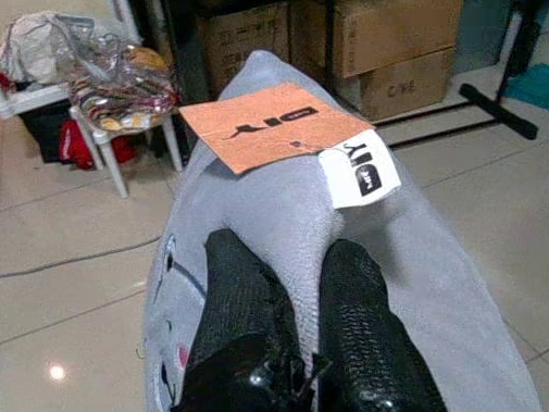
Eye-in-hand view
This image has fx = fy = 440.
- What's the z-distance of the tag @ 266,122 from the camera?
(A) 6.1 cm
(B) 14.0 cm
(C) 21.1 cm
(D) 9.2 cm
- B
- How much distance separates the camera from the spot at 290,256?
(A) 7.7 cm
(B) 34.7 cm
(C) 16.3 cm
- A
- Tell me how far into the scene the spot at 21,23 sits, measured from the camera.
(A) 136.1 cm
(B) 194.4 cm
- A
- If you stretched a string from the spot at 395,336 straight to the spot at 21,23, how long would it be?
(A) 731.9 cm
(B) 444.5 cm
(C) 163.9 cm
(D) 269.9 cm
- C
